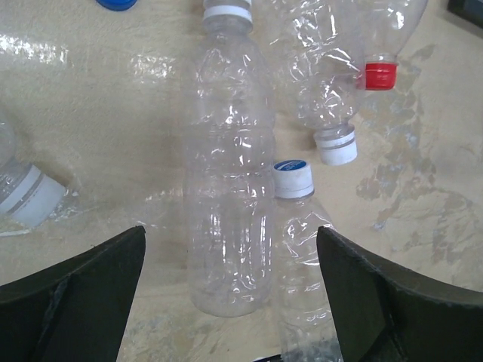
[request] Turn the photo upside down with a half-turn. Is the white cap at (292, 173) then to the left or right of the small red plastic cap at (381, 75)?
[reply] right
[request] In the camera image, which one lacks the other on its left side: the white cap at (292, 173) or the small red plastic cap at (381, 75)?
[reply] the white cap
[request] Rotating the picture 90 degrees counterclockwise, which would sit farther right, the white cap at (292, 173) or the small red plastic cap at (381, 75)?
[reply] the white cap
